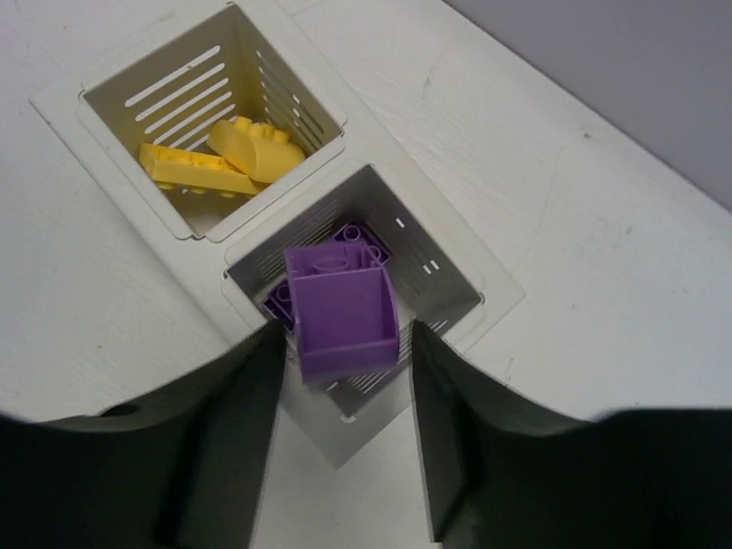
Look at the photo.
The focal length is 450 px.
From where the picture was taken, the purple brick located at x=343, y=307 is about 0.14 meters away.
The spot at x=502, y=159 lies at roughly 0.34 meters from the camera.
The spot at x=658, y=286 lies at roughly 0.34 meters from the camera.
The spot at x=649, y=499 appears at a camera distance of 0.04 meters.
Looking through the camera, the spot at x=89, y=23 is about 0.31 meters away.
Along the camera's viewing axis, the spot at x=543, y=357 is 0.32 meters out.
